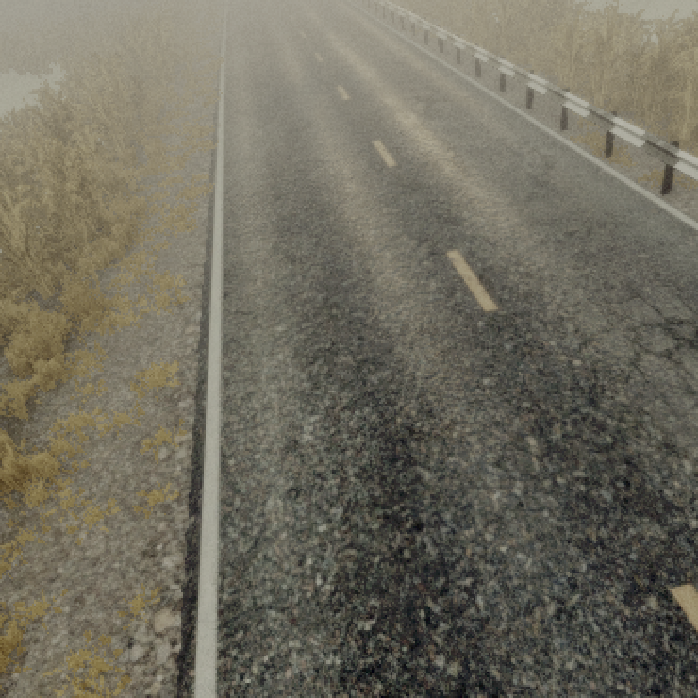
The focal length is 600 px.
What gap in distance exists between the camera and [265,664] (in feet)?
14.8

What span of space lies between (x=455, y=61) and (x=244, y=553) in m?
19.4

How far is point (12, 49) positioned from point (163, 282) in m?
33.1

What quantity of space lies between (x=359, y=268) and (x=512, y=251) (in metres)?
2.28

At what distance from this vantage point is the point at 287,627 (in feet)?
15.5

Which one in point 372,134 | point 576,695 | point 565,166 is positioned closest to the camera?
point 576,695

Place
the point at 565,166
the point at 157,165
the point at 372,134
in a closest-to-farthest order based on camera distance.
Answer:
the point at 565,166
the point at 372,134
the point at 157,165

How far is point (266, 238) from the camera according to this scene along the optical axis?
1070 cm

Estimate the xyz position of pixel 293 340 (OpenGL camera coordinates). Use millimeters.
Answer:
(-722, 96, -7971)

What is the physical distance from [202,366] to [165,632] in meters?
3.70

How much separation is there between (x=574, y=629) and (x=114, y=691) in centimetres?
359

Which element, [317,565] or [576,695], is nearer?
[576,695]

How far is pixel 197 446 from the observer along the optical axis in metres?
6.80

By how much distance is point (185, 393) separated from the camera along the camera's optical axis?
25.4 ft

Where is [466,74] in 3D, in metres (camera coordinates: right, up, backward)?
(3.60, 8.29, -18.57)

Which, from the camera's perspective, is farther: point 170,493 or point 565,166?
point 565,166

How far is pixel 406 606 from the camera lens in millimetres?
4642

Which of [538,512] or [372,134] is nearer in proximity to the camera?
[538,512]

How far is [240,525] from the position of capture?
18.6ft

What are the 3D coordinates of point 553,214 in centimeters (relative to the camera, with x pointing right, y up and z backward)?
(332, 216, -974)

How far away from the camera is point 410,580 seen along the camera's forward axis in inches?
190

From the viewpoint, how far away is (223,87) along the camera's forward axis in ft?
70.5

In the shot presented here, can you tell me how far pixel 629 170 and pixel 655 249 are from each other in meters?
3.48
